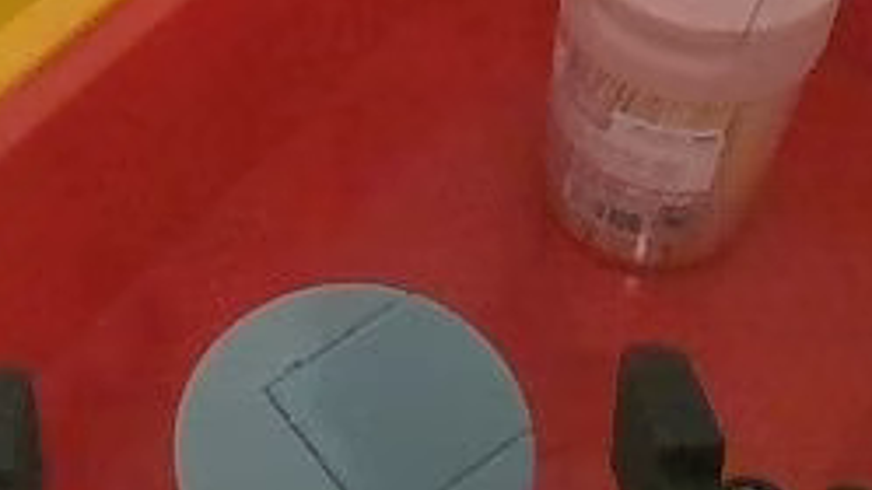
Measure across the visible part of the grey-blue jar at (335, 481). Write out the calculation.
True span ≈ 4.7 cm
Edge pixels: (176, 481), (534, 481)
Span in pixels = 534 − 176 = 358 px
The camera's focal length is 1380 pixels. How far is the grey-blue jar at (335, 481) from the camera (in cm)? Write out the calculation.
Distance = focal length × true span ÷ span in pixels = 1380 × 4.7 ÷ 358 = 18.1 cm
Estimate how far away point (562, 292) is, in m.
0.293
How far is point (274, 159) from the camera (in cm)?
31.6
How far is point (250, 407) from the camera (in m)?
0.189
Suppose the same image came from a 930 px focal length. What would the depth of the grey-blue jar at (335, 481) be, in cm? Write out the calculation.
Distance = focal length × true span ÷ span in pixels = 930 × 4.7 ÷ 358 = 12.2 cm
